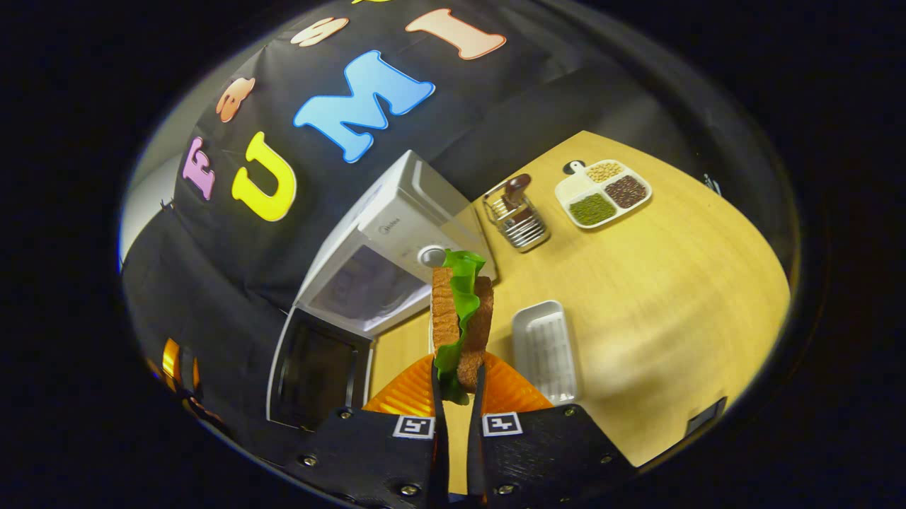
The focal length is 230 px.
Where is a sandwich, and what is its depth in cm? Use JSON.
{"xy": [461, 288], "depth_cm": 13.0}
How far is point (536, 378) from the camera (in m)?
0.229
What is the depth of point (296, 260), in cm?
70.4
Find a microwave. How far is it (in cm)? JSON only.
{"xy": [410, 220], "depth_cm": 28.0}
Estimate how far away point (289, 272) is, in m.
0.725
